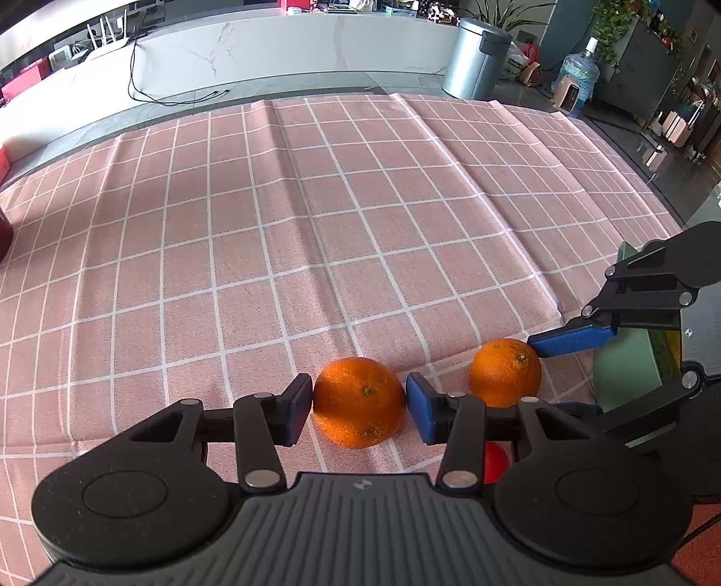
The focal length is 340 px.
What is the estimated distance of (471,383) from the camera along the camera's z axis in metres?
0.185

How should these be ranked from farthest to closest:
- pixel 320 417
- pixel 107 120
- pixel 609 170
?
pixel 107 120
pixel 609 170
pixel 320 417

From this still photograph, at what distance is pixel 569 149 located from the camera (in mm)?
396

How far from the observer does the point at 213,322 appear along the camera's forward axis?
192mm

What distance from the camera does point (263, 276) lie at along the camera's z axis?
0.700ft

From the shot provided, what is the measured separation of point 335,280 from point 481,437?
15.8 centimetres

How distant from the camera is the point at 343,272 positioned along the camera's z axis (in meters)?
0.223

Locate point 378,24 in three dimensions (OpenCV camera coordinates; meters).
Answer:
(0.074, -1.250, 1.142)

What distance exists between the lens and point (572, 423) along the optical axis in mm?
74

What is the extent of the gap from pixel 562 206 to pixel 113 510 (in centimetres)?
40.3

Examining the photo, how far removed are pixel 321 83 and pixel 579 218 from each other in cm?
130.9

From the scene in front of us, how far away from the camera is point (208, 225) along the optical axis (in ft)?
0.756

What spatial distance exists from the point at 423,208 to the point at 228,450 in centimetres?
22.7

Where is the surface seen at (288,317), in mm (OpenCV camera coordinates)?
(-44, 10, 201)

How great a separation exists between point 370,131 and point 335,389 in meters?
0.279

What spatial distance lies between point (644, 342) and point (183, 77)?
1607 mm

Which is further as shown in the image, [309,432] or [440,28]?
[440,28]

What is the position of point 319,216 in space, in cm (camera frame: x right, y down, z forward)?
(-3.2, -6.3, 24.7)

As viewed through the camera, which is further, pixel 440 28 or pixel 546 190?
pixel 440 28

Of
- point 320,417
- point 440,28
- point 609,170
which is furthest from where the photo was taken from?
point 440,28

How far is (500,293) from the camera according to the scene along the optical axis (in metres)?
0.232

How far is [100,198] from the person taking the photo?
0.233 meters

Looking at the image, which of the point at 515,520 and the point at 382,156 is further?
the point at 382,156
